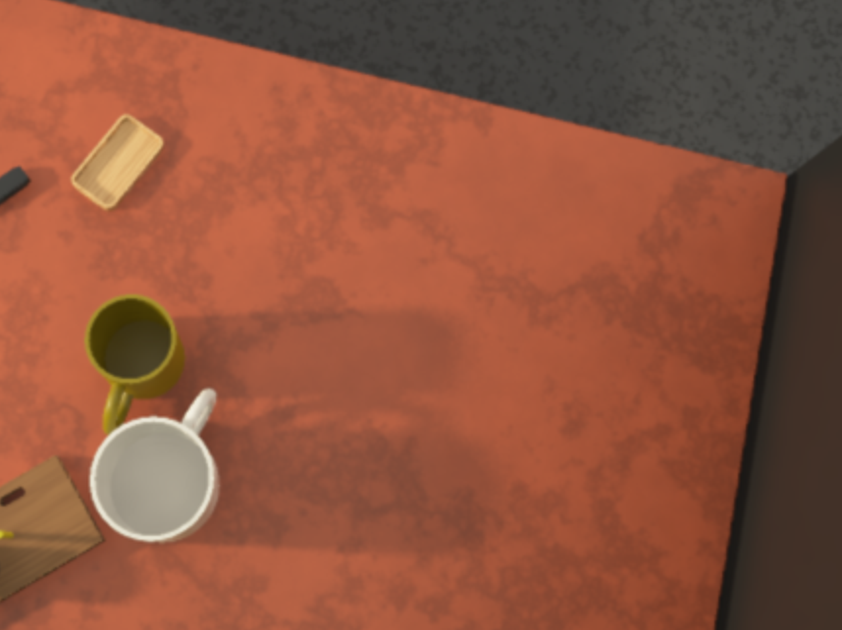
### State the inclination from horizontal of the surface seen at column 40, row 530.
0 degrees.

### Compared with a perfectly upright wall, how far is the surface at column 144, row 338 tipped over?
90 degrees.

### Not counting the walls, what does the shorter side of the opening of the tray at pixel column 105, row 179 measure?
4 centimetres.

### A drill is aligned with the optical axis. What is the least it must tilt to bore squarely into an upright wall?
77 degrees.

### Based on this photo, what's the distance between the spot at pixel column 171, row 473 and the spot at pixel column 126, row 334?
12 centimetres.

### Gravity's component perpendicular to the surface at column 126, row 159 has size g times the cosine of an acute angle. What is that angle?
1 degree.

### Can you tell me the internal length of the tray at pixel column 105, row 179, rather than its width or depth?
7 centimetres.

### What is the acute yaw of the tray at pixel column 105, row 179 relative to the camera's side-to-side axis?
55 degrees.

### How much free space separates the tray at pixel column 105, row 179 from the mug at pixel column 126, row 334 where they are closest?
9 centimetres.

